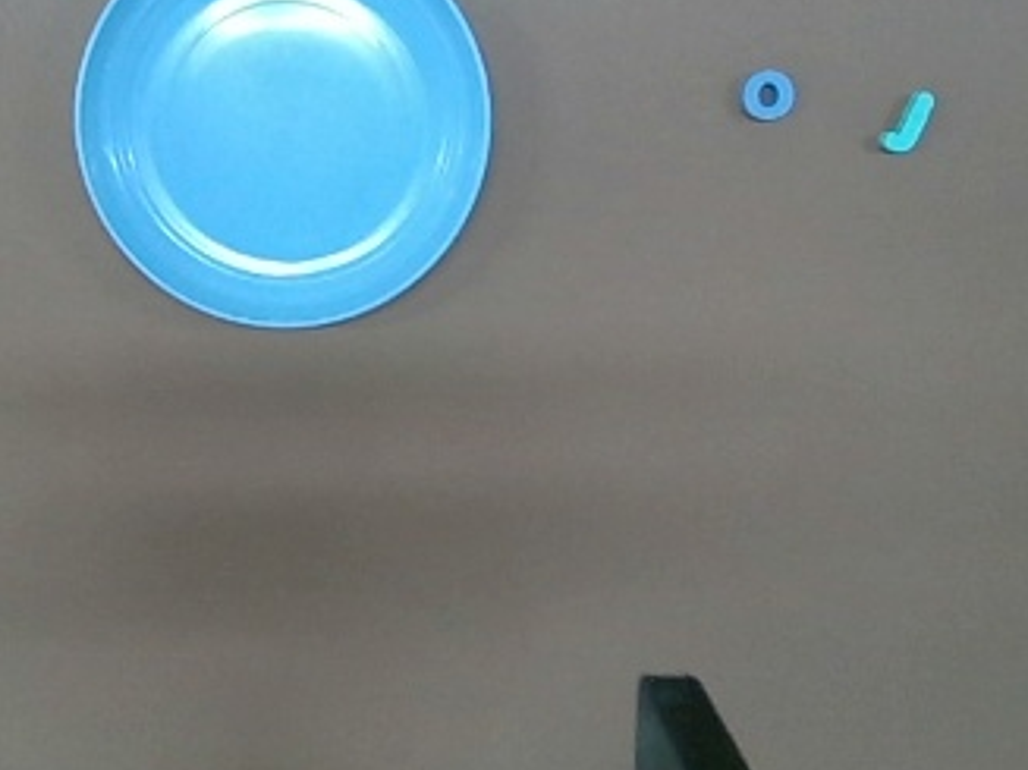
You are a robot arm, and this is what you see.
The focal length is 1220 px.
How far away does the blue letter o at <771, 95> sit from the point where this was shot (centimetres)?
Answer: 59.9
